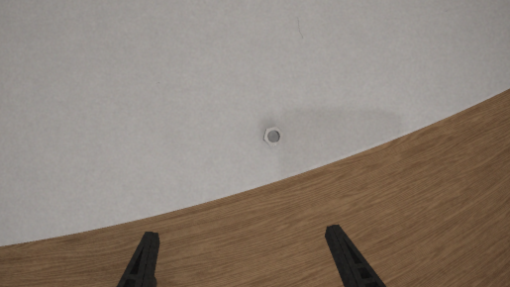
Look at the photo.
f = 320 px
Input: how far is the nut in front of gripper along the direction its pointing
(in meters)
Output: 0.055 m
Input: what's the in-plane offset to the nut from the tool tip's line
(in meters)
Output: 0.023 m right, 0.022 m up
Input: Work out how far left or right the spot at pixel x=504, y=23 is from the claw. (in meters)
Output: 0.228 m right
